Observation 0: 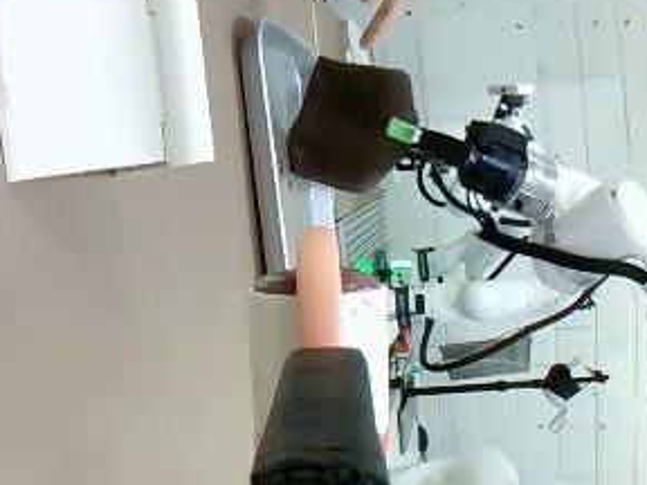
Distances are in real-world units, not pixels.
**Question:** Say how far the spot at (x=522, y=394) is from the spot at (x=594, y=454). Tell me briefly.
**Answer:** About 0.5 m apart.

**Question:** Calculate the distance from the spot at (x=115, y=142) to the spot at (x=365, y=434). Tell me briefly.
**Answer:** Approximately 0.3 m.

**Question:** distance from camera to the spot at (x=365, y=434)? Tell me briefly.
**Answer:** 0.1 m.

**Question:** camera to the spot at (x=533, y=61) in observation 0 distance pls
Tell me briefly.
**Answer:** I'd estimate 3.5 m.

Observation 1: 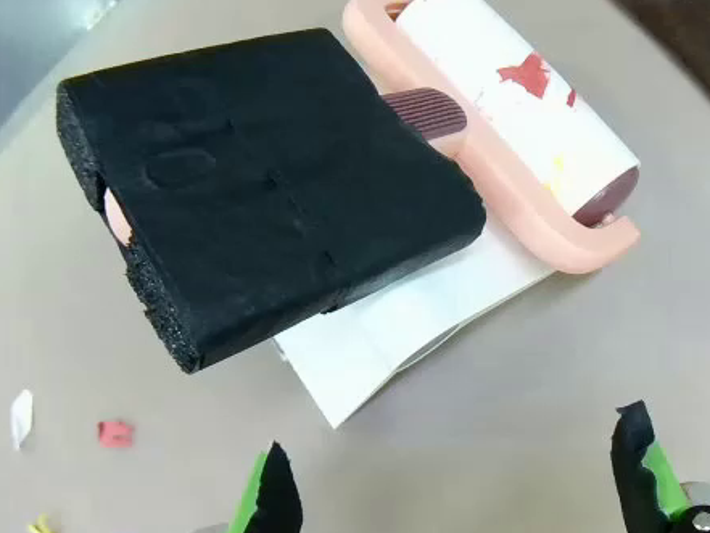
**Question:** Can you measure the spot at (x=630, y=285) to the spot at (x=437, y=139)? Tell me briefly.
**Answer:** roughly 0.1 m

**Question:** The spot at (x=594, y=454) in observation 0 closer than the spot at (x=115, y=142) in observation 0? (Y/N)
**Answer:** N

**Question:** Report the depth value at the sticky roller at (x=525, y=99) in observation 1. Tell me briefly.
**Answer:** 0.2 m, roughly.

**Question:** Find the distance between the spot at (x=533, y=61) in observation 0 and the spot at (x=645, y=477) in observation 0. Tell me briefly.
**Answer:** It's about 2.0 m.

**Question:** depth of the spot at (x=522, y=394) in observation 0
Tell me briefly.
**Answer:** Close to 3.6 m.

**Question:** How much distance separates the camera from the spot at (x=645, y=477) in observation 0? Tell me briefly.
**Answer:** Roughly 3.7 m.

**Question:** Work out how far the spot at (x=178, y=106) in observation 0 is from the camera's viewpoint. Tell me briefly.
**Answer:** Somewhere near 0.4 m.

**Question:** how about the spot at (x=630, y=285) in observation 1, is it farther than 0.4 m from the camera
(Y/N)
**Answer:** N

